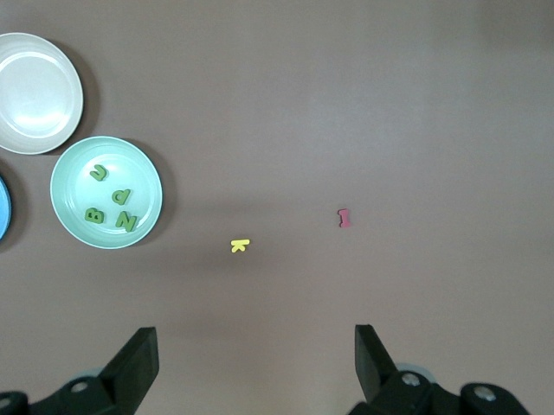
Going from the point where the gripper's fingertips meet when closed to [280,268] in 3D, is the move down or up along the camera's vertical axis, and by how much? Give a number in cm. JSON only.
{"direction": "down", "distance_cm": 5.1}

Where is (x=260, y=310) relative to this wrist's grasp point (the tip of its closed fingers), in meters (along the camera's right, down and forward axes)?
(-0.025, 0.133, 0.469)

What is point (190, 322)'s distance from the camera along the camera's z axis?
2.097 feet

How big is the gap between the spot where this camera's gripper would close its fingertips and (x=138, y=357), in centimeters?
5.6

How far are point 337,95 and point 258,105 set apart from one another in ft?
0.448

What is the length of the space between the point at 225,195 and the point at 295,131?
16.8 cm

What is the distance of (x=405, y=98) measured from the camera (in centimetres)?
57.3

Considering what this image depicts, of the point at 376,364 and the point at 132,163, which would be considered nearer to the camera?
the point at 376,364

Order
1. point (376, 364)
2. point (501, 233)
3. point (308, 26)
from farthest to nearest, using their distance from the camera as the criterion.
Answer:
point (501, 233)
point (308, 26)
point (376, 364)

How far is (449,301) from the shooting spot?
0.622 m

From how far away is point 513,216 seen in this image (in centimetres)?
59.8

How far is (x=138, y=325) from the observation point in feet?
2.108

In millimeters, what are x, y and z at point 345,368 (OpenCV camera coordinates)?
(130, 311, 646)

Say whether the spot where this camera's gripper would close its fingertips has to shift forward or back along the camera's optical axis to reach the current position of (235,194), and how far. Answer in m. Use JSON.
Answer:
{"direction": "forward", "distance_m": 0.438}

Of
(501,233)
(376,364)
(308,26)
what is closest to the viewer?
(376,364)

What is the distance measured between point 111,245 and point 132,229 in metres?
0.045

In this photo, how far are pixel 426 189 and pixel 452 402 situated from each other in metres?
0.545

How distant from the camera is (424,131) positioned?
0.580 m

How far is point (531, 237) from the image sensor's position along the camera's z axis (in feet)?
1.976

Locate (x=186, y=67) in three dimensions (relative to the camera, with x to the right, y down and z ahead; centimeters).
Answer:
(-15.9, -24.4, 57.3)

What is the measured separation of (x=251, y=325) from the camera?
0.637 m

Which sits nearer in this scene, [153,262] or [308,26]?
[308,26]

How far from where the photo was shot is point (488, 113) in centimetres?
57.4

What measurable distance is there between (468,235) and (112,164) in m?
0.652

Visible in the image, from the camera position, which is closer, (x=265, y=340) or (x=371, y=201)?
(x=371, y=201)

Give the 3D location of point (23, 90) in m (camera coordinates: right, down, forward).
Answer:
(-0.443, -0.206, 0.577)

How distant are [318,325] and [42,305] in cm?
53.2
